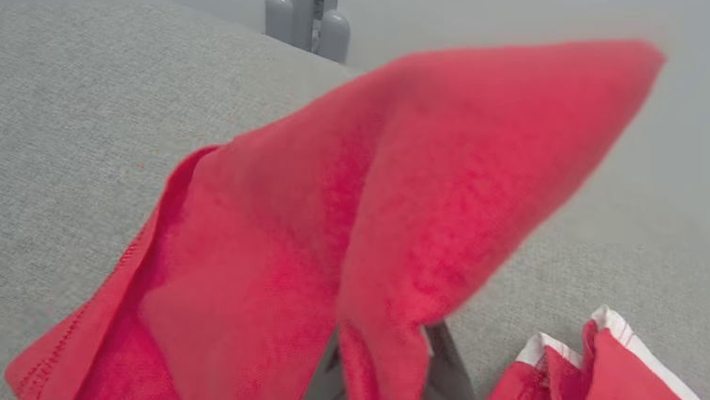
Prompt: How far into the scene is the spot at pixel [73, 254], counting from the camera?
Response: About 0.23 metres.

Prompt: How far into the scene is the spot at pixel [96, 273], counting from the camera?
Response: About 0.22 metres.

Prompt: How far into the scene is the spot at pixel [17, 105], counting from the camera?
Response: About 0.28 metres.

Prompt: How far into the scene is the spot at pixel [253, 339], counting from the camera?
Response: About 0.12 metres.

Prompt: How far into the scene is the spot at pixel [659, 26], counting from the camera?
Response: About 0.49 metres.

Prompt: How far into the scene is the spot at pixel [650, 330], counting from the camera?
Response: About 0.27 metres.

